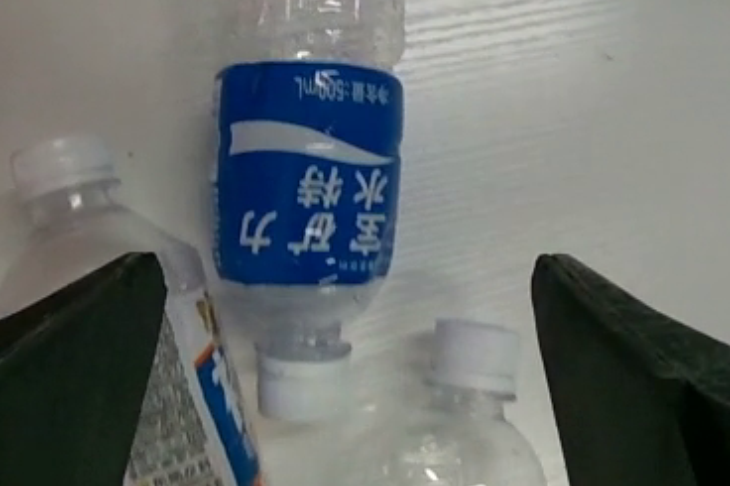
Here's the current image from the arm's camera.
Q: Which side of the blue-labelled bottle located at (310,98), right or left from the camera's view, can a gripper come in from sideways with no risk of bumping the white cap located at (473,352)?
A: left
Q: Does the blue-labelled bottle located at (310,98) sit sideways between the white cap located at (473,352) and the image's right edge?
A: no
